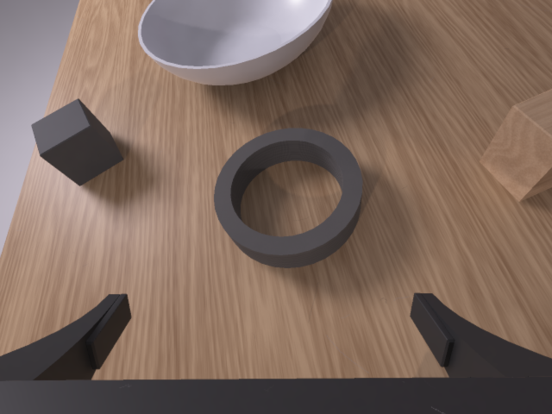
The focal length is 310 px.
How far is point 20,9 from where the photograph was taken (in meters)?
2.06

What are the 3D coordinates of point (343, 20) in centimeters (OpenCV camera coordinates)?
(7.0, -19.3, 32.6)

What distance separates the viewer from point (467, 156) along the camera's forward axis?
22.2cm

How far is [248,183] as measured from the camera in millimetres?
245

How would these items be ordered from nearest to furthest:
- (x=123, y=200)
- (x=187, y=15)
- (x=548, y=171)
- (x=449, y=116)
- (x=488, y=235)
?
(x=548, y=171) → (x=488, y=235) → (x=449, y=116) → (x=123, y=200) → (x=187, y=15)

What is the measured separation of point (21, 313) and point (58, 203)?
93mm

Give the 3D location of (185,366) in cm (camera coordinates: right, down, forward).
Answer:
(-5.4, 9.5, 18.8)

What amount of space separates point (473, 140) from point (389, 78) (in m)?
0.09

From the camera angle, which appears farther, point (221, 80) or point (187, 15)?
point (187, 15)

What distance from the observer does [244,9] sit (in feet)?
1.15

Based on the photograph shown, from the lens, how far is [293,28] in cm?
32.4

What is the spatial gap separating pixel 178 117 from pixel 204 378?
224mm

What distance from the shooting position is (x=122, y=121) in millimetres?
313

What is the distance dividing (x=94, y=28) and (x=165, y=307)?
0.41m

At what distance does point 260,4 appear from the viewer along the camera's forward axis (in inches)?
13.69

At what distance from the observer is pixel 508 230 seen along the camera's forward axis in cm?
19.2

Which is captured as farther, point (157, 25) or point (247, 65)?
point (157, 25)
